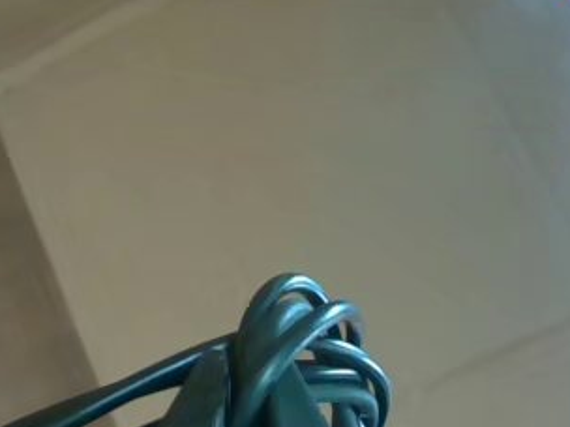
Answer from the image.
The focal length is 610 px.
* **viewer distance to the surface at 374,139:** 81.4 cm
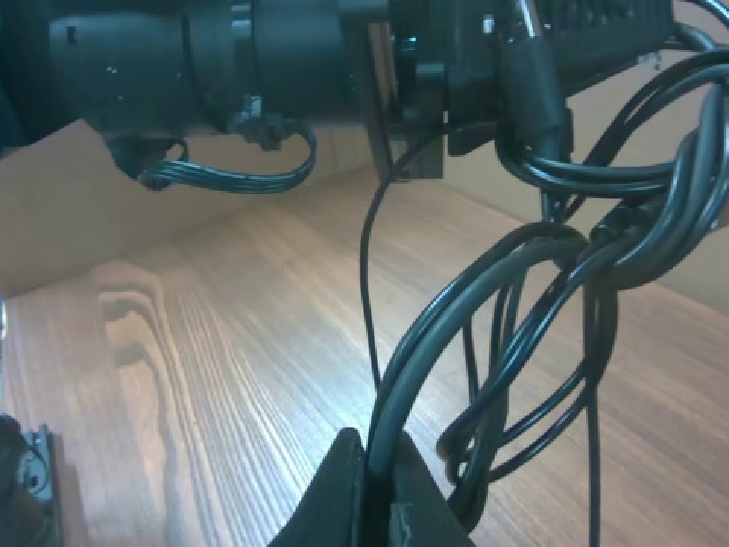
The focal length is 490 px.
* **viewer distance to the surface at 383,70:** 14.5 cm
